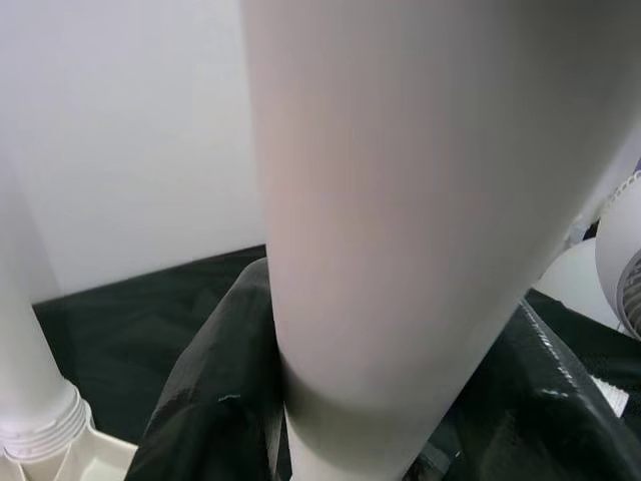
distance camera pixel <177, 96>
[millimeters] Leave out the unit.
Answer: 527
I want to know how far pixel <318, 373> is from the camera. [millimeters] Leave out the unit.
Answer: 61
Tell which is farther away: pixel <339, 434> or pixel <486, 191>.
Answer: pixel <339, 434>
